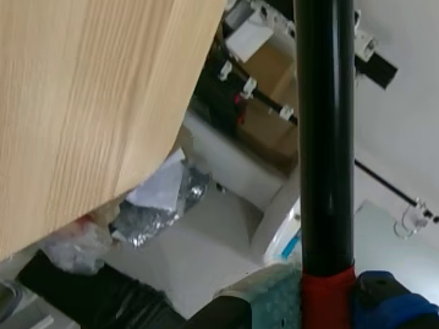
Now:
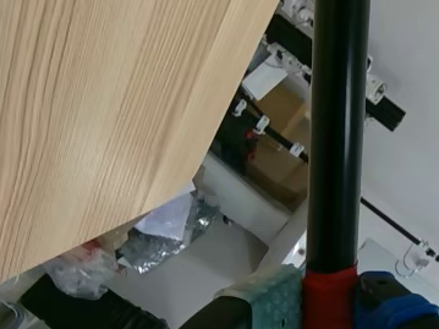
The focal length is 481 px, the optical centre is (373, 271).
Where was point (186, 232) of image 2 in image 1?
[179, 203]
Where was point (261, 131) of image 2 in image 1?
[248, 94]
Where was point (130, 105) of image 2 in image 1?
[83, 79]
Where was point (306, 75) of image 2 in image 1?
[292, 32]
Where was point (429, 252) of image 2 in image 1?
[427, 213]
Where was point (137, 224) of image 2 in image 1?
[128, 197]
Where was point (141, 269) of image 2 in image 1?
[136, 242]
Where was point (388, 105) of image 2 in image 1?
[379, 62]
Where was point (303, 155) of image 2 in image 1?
[293, 119]
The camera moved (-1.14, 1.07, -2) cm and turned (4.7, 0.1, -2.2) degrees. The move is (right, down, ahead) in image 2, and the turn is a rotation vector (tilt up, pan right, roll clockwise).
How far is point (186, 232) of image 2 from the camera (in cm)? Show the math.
Same point in image 1: (179, 203)
Lens distortion: small
With the camera's turn undone = (179, 203) rotated by (-4.7, -0.1, 2.2) degrees = (182, 236)
Parallax in x = 182 - 186 = -4 px, too small to triangulate
Depth ~ 202.5 cm
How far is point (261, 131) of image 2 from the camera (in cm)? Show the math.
Same point in image 1: (248, 94)
Lens distortion: small
With the camera's turn undone = (248, 94) rotated by (-4.7, -0.1, 2.2) degrees = (256, 133)
Parallax in x = 256 - 261 = -5 px, too small to triangulate
Depth ~ 167.7 cm
